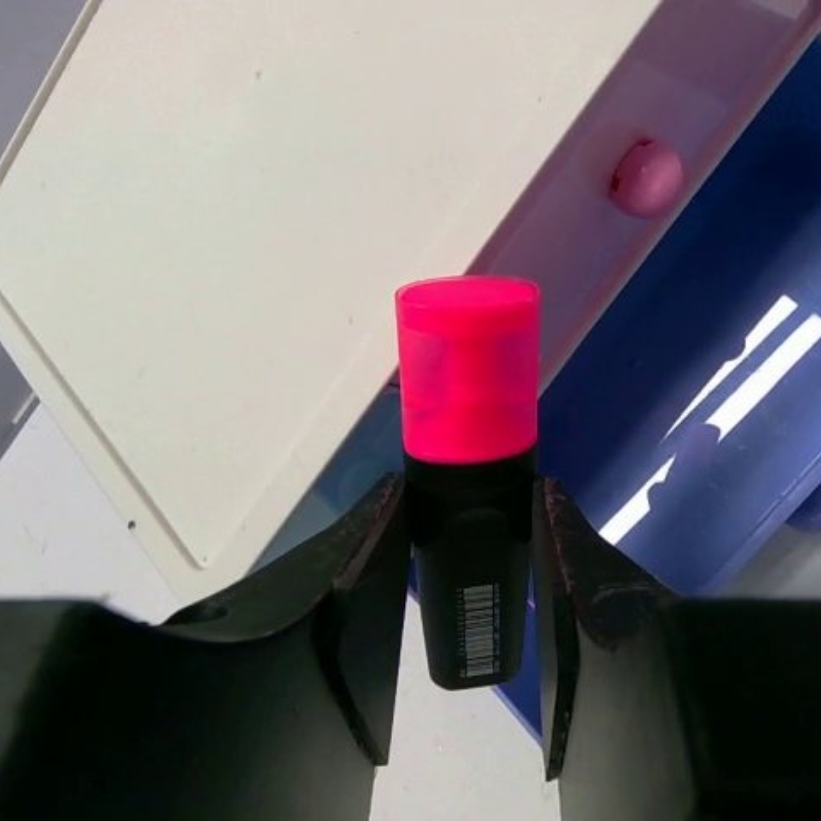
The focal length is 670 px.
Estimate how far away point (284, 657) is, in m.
0.06
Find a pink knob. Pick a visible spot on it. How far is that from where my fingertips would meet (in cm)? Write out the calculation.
Where the fingertips would meet: at (472, 492), depth ~ 14.9 cm
Pink knob: at (649, 178), depth ~ 16.5 cm
Ahead = object depth - fingertip depth = 16.5 - 14.9 = 1.6 cm
Right of the fingertips ~ 4.3 cm
Down from the fingertips ~ -7.5 cm
Straight-line distance = sqrt(ahead**2 + right**2 + down**2) = sqrt(1.6**2 + 4.3**2 + (-7.5)**2) = 8.8 cm
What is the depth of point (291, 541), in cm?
16.7
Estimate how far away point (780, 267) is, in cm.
26.5
